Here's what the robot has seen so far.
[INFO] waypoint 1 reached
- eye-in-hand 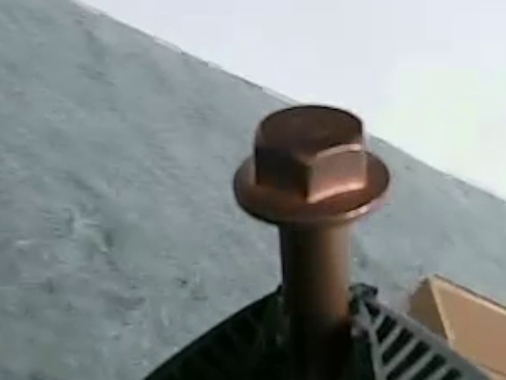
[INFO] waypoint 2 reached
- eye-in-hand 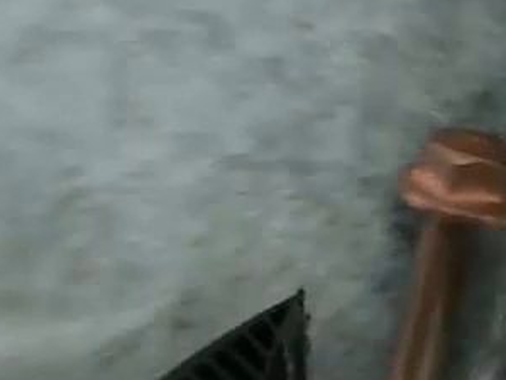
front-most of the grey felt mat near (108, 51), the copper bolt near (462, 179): copper bolt
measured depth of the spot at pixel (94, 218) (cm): 17.4
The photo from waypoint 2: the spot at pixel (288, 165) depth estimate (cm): 15.2
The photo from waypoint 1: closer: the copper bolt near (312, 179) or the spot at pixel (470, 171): copper bolt near (312, 179)
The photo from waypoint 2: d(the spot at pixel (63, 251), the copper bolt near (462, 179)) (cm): 9.4
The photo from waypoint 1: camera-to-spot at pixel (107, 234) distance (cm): 33.1
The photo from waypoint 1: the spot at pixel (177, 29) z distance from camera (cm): 49.9
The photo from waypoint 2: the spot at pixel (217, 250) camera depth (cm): 16.3
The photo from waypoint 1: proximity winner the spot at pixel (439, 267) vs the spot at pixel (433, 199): spot at pixel (439, 267)
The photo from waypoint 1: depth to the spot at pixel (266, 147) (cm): 9.3
